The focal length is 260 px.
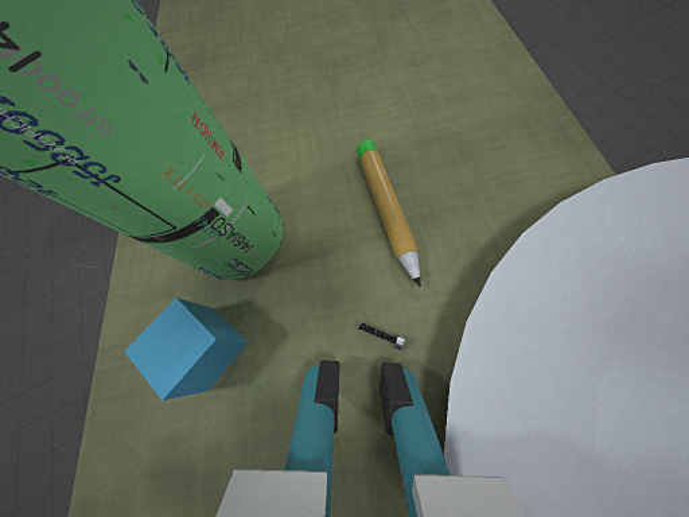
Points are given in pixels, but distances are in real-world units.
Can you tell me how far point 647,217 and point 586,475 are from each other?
0.107 m

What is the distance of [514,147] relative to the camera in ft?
0.488

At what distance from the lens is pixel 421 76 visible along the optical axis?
0.585 ft

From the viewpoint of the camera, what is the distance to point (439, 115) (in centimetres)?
16.4

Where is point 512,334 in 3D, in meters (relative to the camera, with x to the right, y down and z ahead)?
(0.065, 0.030, 0.099)

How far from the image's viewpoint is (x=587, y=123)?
15.2 centimetres

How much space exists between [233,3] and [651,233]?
35.8 cm

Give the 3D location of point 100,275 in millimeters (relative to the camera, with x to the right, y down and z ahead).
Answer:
(-147, 10, 154)

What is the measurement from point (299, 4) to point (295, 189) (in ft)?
0.651

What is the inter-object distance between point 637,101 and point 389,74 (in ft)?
0.495

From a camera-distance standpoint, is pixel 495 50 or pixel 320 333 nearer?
pixel 320 333

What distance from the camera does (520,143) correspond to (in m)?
0.149

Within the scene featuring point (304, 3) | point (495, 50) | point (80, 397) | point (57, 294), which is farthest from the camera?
point (304, 3)

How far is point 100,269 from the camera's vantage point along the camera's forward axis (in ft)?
0.510

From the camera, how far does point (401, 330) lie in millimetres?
120

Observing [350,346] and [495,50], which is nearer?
[350,346]

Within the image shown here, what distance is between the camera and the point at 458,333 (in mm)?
117
